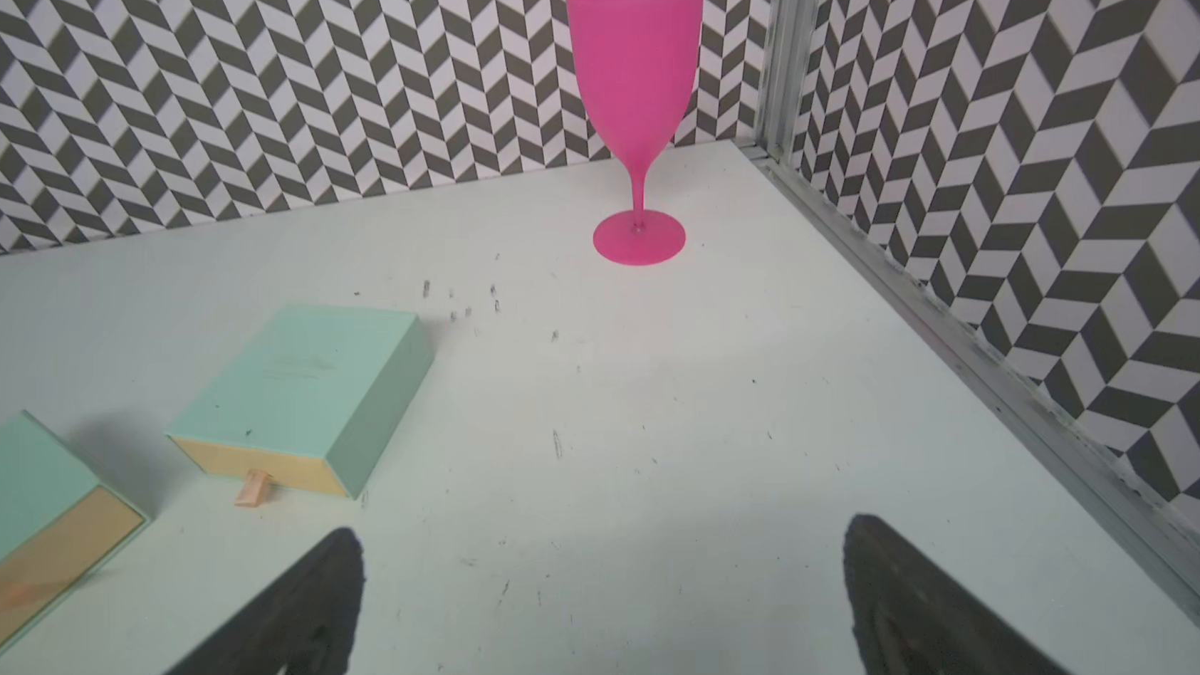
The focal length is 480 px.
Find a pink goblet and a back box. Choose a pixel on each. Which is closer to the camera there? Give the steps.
Pink goblet: pixel (634, 81), depth ≈ 29.5 cm
Back box: pixel (310, 377), depth ≈ 26.8 cm
Compare the depths: 26.8 < 29.5
Closer: back box
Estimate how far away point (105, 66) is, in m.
0.439
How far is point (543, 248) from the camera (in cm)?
41.5
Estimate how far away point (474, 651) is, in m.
0.198
